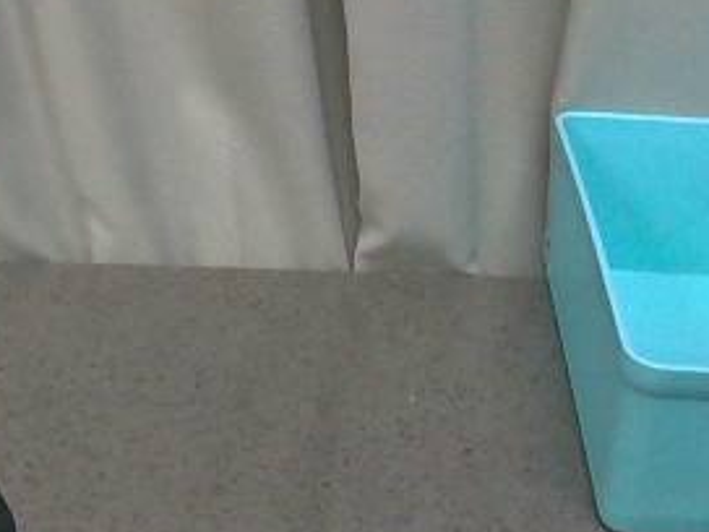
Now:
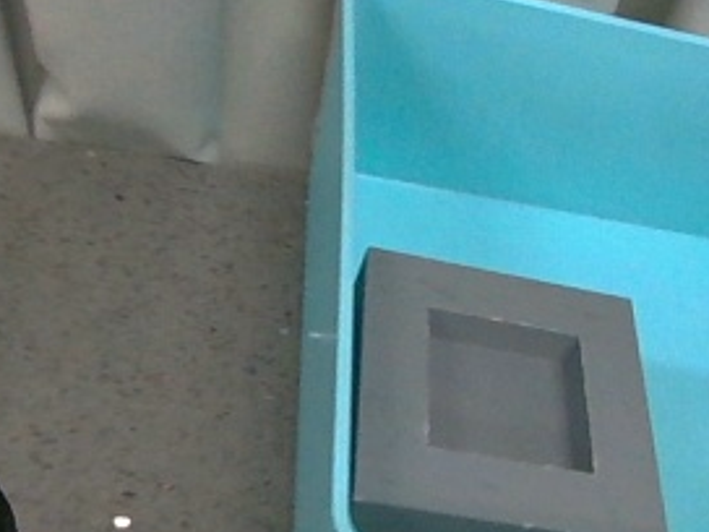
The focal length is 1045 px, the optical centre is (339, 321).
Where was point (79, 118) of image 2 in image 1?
[386, 249]
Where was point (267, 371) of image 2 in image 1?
[545, 383]
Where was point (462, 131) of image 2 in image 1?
[654, 221]
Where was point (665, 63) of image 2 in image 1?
out of view
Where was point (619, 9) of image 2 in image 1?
out of view
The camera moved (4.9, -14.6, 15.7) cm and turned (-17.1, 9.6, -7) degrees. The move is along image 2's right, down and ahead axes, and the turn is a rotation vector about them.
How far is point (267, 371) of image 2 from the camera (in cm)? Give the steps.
In image 1: (545, 383)
Lens distortion: small
Without the rotation = (545, 383) rotated by (17.1, -9.6, 7) degrees = (379, 82)
Disparity in y = 82 - 371 = -289 px
Pixels from centre = 82 - 321 = -239 px
Depth = (focal length × move down - pixels from centre × move ahead) / disparity = (1045 × (-14.6) - (-239) × 15.7) / (-289) = (-15257 - (-3752.3)) / (-289) = -11504.7 / (-289) = 39.8 cm
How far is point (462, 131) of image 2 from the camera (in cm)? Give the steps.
In image 1: (654, 221)
Lens distortion: small
Without the rotation = (654, 221) rotated by (17.1, -9.6, 7) degrees = (515, -71)
Disparity in y = -71 - 131 = -202 px
Pixels from centre = -71 - 321 = -392 px
Depth = (focal length × move down - pixels from centre × move ahead) / disparity = (1045 × (-14.6) - (-392) × 15.7) / (-202) = (-15257 - (-6154.4)) / (-202) = -9102.6 / (-202) = 45.1 cm
